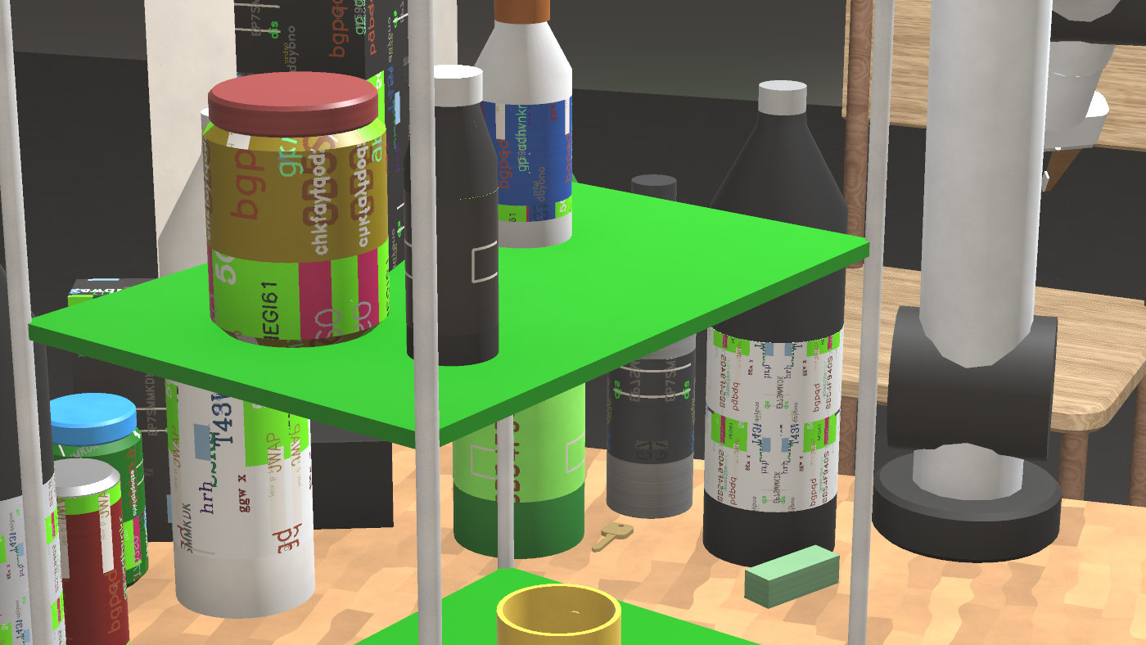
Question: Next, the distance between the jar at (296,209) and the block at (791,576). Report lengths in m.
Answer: 0.5

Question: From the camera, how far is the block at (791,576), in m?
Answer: 1.5

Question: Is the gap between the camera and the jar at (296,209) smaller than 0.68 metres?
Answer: No.

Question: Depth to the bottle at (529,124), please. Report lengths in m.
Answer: 1.3

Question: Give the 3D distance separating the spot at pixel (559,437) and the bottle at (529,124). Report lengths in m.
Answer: 0.3

